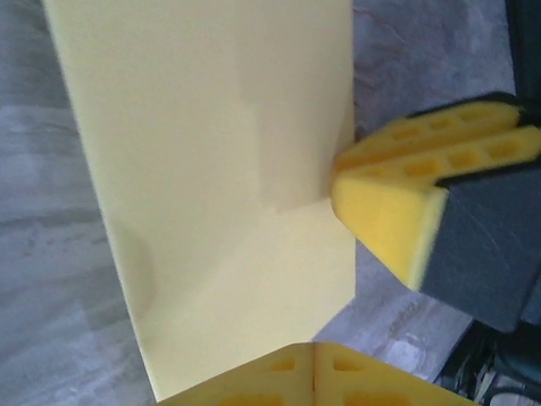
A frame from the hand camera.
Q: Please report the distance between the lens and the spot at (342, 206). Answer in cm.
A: It's roughly 14.2 cm from the lens.
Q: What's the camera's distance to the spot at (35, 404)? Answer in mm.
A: Looks like 93 mm.
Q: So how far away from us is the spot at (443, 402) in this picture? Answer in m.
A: Roughly 0.064 m.
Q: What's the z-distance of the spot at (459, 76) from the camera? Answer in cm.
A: Roughly 21.5 cm.
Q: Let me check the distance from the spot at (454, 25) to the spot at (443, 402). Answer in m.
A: Approximately 0.181 m.
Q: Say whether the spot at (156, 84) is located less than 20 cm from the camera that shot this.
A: yes
